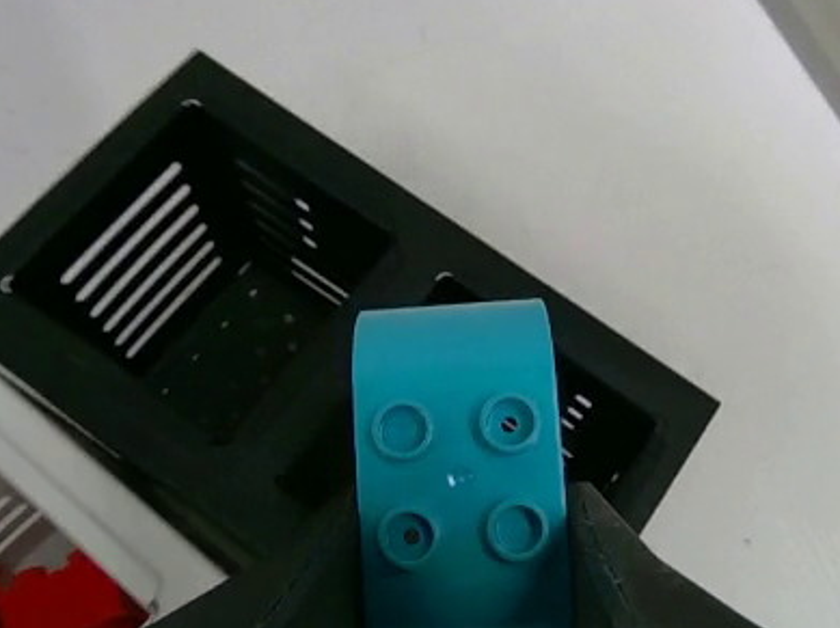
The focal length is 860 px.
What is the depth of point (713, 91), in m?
0.438
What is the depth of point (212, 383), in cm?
33.3
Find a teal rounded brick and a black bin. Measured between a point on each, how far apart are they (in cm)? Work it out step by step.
Teal rounded brick: pixel (456, 486), depth ≈ 13.1 cm
Black bin: pixel (154, 335), depth ≈ 31.5 cm
Difference in the image plane ≈ 12.7 cm
Depth difference = 31.5 − 13.1 = 18.4 cm
Distance = √(difference in the image plane² + depth difference²) = √(12.7² + 18.4²) = 22.4 cm
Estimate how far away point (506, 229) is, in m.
0.397
